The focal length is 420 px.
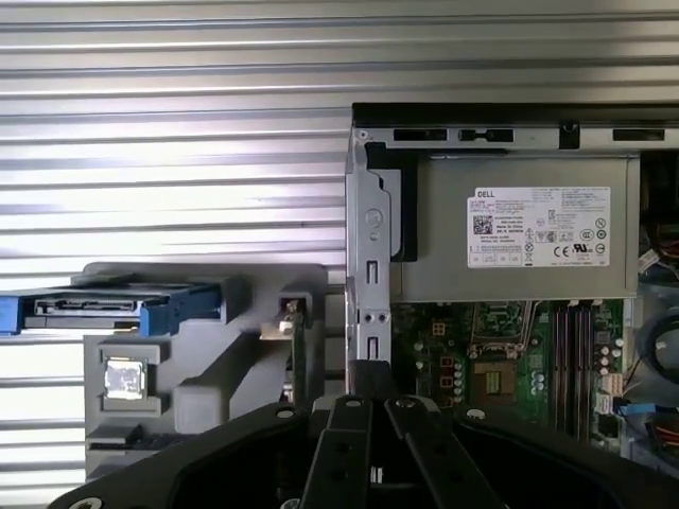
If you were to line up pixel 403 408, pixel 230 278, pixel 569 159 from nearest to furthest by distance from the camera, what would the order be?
pixel 403 408 < pixel 569 159 < pixel 230 278

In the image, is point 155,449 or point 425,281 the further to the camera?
point 155,449

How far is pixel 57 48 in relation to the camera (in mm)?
367

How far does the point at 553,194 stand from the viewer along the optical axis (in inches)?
8.77

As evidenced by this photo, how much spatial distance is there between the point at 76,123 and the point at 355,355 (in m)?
0.34

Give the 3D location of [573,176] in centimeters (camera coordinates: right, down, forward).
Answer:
(12.5, -4.4, 22.3)

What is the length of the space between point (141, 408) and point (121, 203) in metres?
0.18

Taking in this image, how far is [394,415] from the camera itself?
0.11 metres

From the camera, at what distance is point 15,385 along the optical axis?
383 millimetres

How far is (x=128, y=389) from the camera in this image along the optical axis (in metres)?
0.36

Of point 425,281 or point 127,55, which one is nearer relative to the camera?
point 425,281

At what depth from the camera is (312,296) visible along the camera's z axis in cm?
37.3

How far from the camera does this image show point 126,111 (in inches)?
14.58

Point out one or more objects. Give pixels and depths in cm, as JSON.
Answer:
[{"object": "ram", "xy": [300, 358], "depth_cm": 31.5}, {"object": "grey fixture", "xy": [213, 365], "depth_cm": 28.0}]

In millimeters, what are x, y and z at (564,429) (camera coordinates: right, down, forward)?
(200, 152, 369)

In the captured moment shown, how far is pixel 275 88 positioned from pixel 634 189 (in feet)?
0.93

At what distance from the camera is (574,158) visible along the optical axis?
22.2 cm

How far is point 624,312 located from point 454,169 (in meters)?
0.27
